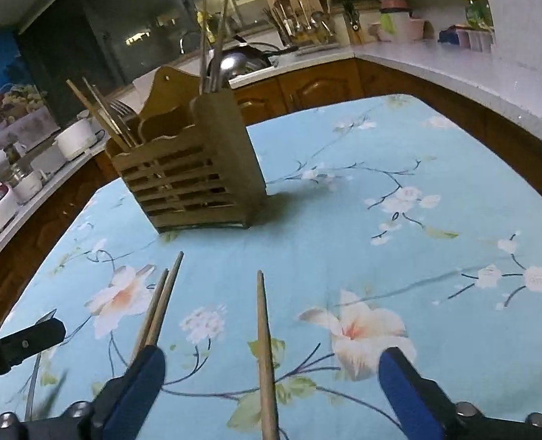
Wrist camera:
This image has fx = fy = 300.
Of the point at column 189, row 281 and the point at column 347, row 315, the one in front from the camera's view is the point at column 347, row 315.
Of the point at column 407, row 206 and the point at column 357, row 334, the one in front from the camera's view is the point at column 357, row 334.
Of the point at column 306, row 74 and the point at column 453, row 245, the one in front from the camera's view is the point at column 453, row 245.
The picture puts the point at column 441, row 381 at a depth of 12.0 centimetres.
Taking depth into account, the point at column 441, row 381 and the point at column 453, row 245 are 10.8 centimetres apart.
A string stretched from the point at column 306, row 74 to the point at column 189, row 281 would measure 118.7 centimetres.
